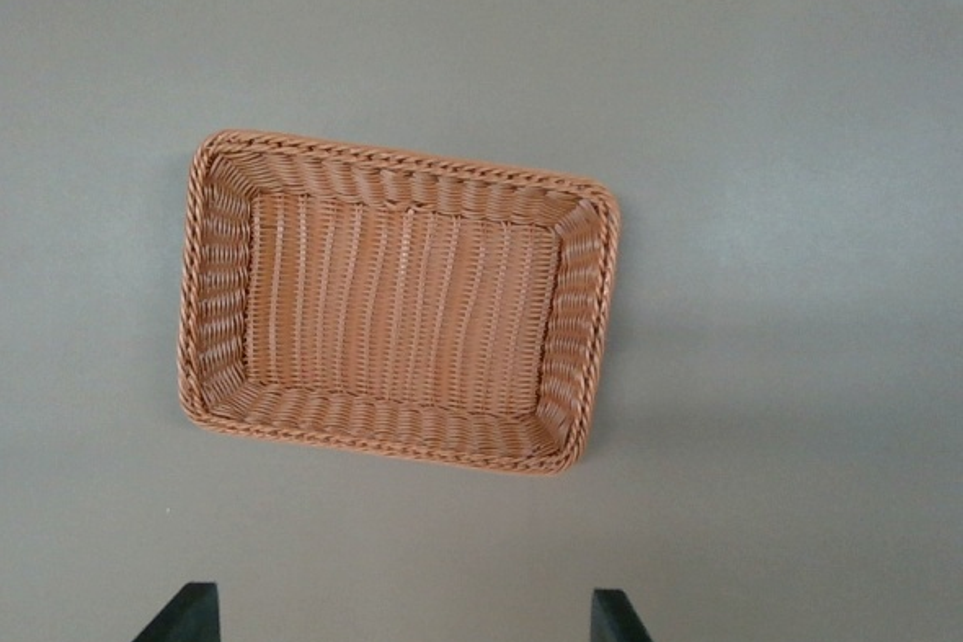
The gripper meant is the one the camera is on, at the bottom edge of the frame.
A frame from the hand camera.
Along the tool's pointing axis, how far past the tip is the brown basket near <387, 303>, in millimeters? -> roughly 419 mm
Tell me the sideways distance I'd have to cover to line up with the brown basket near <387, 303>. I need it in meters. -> 0.043 m left
